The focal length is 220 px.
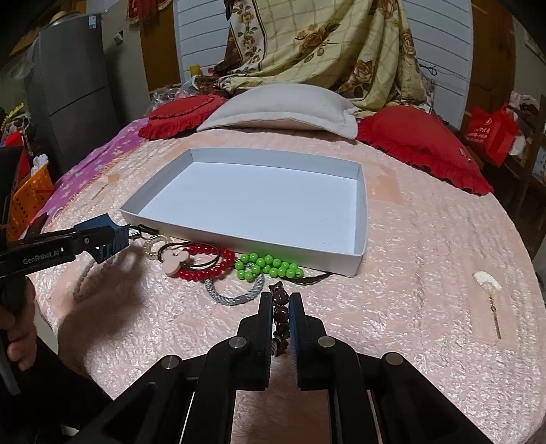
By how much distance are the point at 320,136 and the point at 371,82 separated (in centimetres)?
64.2

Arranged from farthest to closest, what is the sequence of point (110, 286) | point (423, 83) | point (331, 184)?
1. point (423, 83)
2. point (331, 184)
3. point (110, 286)

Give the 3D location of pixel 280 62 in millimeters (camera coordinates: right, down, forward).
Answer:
(35, -789, 867)

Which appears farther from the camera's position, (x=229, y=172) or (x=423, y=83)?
(x=423, y=83)

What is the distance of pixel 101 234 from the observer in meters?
0.165

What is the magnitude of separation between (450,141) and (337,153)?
0.308 metres

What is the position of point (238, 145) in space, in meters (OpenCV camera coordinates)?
(-0.080, -0.180, 0.485)

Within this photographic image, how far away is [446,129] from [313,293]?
58.7 cm

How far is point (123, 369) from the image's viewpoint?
137 millimetres

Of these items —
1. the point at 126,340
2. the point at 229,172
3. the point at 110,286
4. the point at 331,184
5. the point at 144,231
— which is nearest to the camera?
the point at 126,340

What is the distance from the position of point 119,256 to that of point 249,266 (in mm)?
193

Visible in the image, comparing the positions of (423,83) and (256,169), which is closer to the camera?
(256,169)

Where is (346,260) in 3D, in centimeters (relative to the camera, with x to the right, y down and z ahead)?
(7.1, 3.6, 19.9)

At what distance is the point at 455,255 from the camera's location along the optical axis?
0.728ft

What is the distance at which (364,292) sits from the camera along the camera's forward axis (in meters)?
0.198

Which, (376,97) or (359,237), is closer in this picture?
(359,237)

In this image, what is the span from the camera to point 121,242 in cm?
21.2

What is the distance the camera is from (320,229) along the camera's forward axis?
0.266m

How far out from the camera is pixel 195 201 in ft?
1.064

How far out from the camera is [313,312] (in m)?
0.187

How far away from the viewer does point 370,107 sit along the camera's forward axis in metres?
0.870

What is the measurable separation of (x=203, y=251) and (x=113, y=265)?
0.139 m

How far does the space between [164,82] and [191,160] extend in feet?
4.299
